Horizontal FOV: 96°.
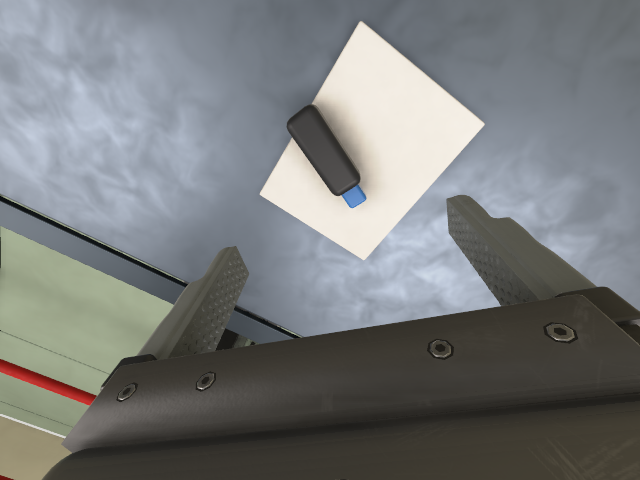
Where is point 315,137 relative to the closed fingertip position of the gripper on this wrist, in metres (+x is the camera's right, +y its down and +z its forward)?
(-0.016, -0.138, 0.235)

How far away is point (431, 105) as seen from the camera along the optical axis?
0.398m

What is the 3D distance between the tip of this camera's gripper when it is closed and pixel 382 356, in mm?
98

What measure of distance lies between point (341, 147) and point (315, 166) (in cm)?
4.4

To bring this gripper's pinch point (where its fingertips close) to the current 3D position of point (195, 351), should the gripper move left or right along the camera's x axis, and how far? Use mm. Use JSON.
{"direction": "left", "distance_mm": 57}

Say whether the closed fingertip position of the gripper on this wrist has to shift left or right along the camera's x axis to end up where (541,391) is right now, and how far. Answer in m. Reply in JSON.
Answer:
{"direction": "right", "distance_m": 0.024}

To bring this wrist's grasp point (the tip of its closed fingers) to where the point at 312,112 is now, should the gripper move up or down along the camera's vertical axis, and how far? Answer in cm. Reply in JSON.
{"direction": "up", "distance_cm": 16.6}

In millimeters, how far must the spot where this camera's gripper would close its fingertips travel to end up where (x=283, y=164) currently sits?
329

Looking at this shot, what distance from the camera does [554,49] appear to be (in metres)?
0.364

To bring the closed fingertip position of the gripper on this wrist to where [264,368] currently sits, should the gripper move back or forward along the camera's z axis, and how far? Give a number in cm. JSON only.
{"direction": "back", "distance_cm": 9.0}

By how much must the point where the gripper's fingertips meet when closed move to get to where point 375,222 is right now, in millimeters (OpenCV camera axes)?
(84, -29, 332)

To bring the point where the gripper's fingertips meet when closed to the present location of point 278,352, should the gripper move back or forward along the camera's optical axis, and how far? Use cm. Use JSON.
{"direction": "back", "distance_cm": 8.7}

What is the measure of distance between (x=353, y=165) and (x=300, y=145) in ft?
0.262

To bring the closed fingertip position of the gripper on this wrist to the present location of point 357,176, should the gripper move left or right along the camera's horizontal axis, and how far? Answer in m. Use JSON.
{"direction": "right", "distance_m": 0.044}

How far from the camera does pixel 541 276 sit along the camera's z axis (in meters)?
0.079

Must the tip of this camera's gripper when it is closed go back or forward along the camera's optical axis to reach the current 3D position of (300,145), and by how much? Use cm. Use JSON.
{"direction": "forward", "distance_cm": 24.4}

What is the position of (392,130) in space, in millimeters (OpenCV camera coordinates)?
(105, -159, 417)

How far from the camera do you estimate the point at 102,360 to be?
76.71 inches

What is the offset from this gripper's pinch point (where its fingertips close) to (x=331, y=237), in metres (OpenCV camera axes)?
(0.010, -0.004, 0.352)

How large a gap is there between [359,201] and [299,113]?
14.9 cm
